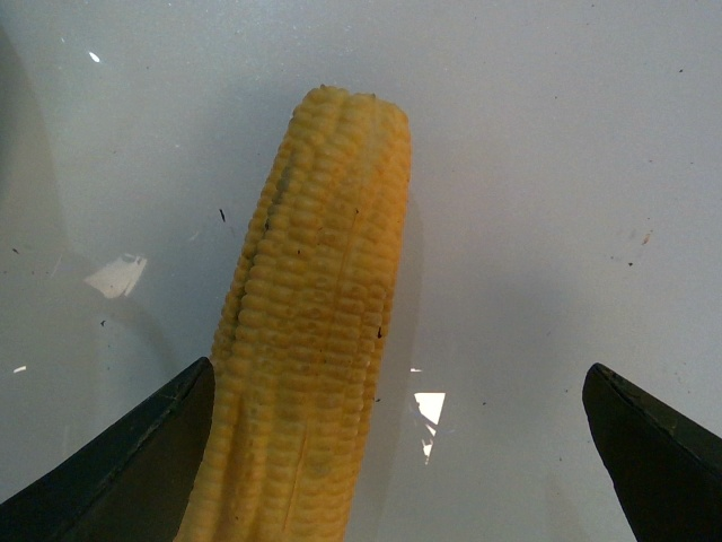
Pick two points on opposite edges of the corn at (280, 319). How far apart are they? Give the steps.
Real size ≈ 4.6 cm
Edge pixels: (223, 308), (385, 340)
Size in pixels = sqrt((385 - 223)^2 + (340 - 308)^2) = 165 px
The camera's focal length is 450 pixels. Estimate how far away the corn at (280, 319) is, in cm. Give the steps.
Depth = focal length * real size / size in pixels = 450 * 4.6 / 165 = 12.5 cm
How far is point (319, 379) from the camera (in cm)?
11.8
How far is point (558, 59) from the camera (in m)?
0.17
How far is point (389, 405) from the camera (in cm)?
16.6
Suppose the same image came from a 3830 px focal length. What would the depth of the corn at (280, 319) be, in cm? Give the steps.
Depth = focal length * real size / size in pixels = 3830 * 4.6 / 165 = 106.8 cm
